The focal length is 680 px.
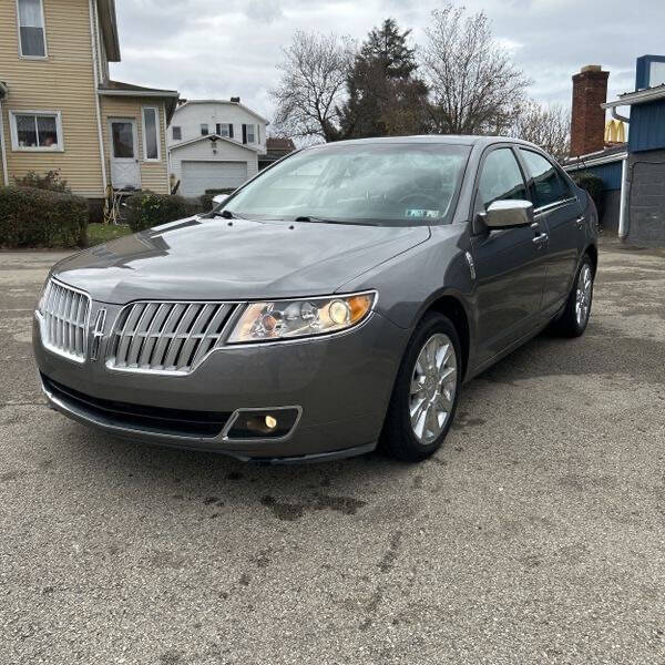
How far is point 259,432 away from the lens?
8.93 feet

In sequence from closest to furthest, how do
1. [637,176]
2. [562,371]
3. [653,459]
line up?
[653,459]
[562,371]
[637,176]

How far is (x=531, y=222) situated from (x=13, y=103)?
19.8 metres

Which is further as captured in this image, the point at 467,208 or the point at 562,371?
the point at 562,371

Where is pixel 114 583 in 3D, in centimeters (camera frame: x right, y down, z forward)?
(-76, 88, 238)

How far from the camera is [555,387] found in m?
4.58

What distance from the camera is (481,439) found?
3666 mm

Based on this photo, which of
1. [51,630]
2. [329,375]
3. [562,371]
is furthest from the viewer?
[562,371]

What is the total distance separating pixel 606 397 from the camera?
4.38 metres

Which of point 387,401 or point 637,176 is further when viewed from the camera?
point 637,176

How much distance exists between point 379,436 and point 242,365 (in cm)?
79

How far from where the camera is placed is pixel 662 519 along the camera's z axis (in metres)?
2.83

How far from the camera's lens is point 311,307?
2719 millimetres

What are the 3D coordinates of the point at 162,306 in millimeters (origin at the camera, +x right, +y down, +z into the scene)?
(-684, -105, 2736)

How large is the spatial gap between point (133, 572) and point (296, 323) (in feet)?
3.59

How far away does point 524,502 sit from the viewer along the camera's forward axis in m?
2.96

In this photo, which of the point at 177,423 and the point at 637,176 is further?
the point at 637,176

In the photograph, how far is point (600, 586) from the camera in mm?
2373

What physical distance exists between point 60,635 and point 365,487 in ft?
4.64

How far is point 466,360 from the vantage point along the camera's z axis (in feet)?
12.1

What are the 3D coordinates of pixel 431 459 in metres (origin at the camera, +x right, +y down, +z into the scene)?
(0.49, 0.63, 3.39)

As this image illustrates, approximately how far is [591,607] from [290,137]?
52.5 m

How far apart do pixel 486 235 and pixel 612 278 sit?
270 inches
